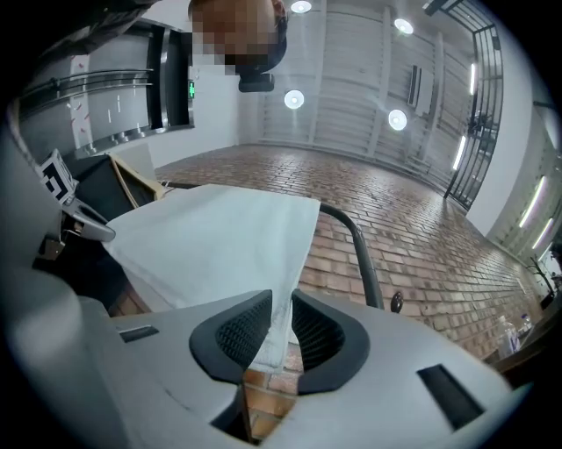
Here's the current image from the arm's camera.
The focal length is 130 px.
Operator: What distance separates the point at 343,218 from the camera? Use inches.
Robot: 13.1 in
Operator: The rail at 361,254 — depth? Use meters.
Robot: 0.227 m
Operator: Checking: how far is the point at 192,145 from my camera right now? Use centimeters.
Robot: 208.8 cm
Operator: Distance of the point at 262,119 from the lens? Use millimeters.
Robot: 3739 mm
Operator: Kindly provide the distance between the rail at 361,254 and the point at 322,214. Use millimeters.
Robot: 524 mm
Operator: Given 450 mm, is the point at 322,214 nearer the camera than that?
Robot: nope
